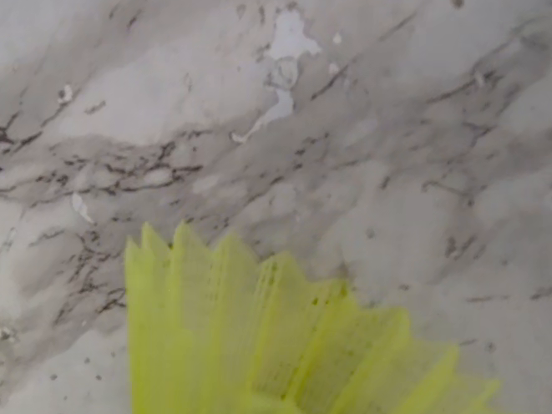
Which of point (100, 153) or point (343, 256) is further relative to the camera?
point (100, 153)

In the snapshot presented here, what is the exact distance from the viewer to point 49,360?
0.130 metres

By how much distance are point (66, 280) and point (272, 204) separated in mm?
54

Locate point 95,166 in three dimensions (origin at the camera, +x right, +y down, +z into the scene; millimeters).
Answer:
(-45, -9, 141)

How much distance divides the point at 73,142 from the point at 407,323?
92 mm

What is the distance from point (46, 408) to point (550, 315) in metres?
0.111

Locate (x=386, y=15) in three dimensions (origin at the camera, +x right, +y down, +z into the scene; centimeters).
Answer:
(2.3, -3.7, 13.2)

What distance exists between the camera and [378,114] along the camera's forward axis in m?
0.127

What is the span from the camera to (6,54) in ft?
0.515

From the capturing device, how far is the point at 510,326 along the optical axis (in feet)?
0.358

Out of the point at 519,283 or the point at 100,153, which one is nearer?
the point at 519,283

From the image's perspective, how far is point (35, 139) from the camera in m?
0.148

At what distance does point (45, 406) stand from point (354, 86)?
0.099 metres

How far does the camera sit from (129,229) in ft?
0.439

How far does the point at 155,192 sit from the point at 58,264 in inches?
1.20

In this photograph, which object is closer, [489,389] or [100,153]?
[489,389]

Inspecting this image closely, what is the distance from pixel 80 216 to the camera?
0.454 ft

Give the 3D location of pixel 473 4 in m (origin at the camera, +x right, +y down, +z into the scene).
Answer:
(0.039, -0.037, 0.128)

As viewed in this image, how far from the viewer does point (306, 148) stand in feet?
0.421

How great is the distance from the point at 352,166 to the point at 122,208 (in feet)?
0.181

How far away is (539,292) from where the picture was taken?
110 mm
